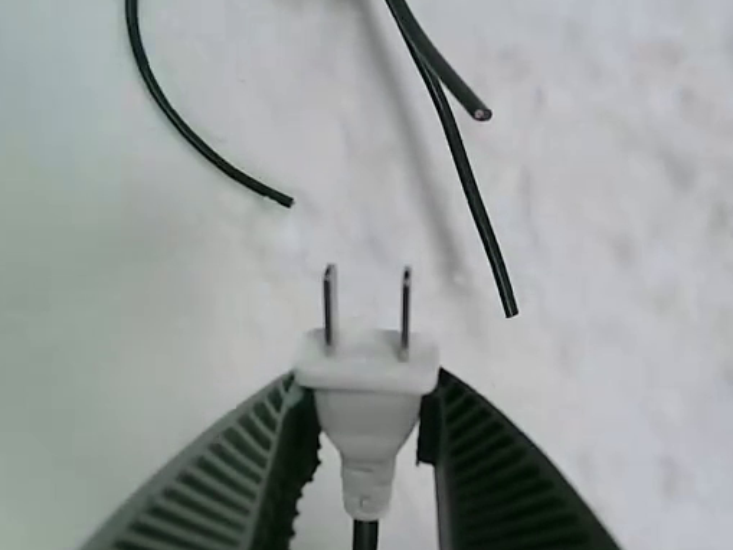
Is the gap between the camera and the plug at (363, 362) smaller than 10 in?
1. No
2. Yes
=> 2. Yes
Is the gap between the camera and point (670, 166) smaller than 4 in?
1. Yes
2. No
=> 2. No
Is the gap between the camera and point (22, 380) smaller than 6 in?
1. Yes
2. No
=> 2. No
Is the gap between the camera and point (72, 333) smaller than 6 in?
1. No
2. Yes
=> 1. No
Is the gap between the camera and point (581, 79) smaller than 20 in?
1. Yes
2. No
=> 1. Yes
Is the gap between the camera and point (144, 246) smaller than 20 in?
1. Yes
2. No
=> 1. Yes
